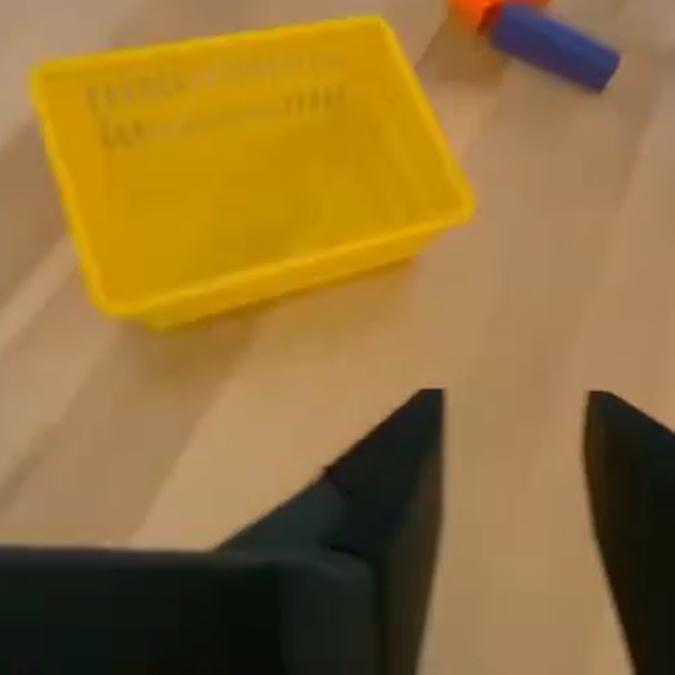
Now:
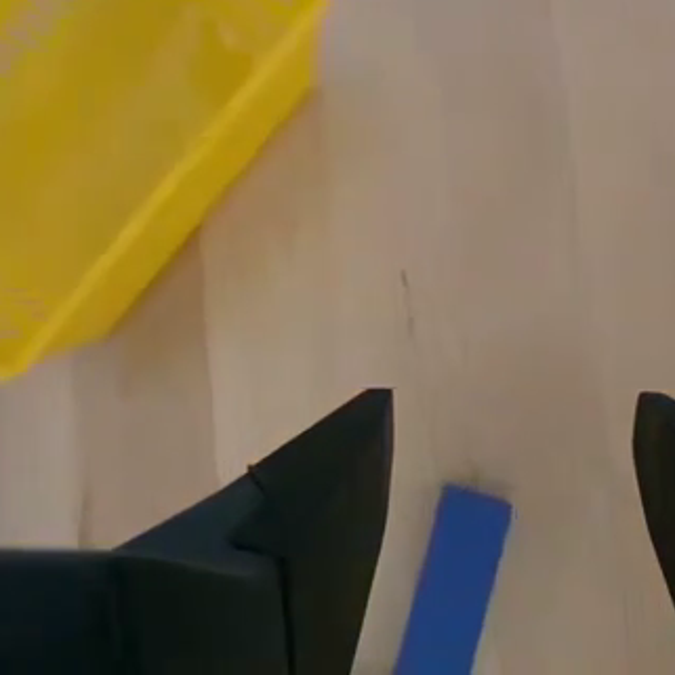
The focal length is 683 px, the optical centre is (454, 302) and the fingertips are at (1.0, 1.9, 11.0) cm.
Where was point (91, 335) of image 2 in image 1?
[162, 324]
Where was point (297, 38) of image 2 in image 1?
[426, 227]
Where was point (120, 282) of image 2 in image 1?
[214, 301]
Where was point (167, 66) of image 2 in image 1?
[314, 190]
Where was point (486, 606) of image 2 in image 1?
out of view
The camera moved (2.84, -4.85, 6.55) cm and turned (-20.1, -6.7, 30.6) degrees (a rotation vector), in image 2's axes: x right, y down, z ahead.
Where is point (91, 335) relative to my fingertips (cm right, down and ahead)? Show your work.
Match in image 1: (162, 324)
Lens distortion: small
With the camera's turn undone = (162, 324) rotated by (20.1, 6.7, -30.6) degrees = (234, 218)
Shift in x = 234 - 91 = 143 px
Pixels from centre = 234 - 454 = -220 px
Depth = (focal length * move right - pixels from centre * move ahead) / shift = (683 * 2.84 - (-220) * 6.55) / 143 = (1939.72 - (-1441)) / 143 = 3380.72 / 143 = 23.6 cm
Right of the camera ~ -12.7 cm
Down from the camera ~ 1.1 cm
Offset = (right, down, depth) - fingertips = (-12.7, 1.1, 23.6) - (1.0, 1.9, 11.0) = (-13.7, -0.8, 12.6) cm
Between the fingers? no
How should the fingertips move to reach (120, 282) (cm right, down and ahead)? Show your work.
Match in image 1: (214, 301)
Lens distortion: small
With the camera's turn undone = (214, 301) rotated by (20.1, 6.7, -30.6) degrees = (261, 173)
Shift in x = 261 - 120 = 141 px
Pixels from centre = 261 - 454 = -193 px
Depth = (focal length * move right - pixels from centre * move ahead) / shift = (683 * 2.84 - (-193) * 6.55) / 141 = (1939.72 - (-1264.15)) / 141 = 3203.87 / 141 = 22.7 cm
Right of the camera = (x - centre x) * depth / focal length = (120 - 454) * 22.7 / 683 = -11.1 cm
Down from the camera = (y - centre y) * depth / focal length = (282 - 302) * 22.7 / 683 = -0.7 cm
Offset = (right, down, depth) - fingertips = (-11.1, -0.7, 22.7) - (1.0, 1.9, 11.0) = (-12.1, -2.6, 11.7) cm
Between the fingers? no
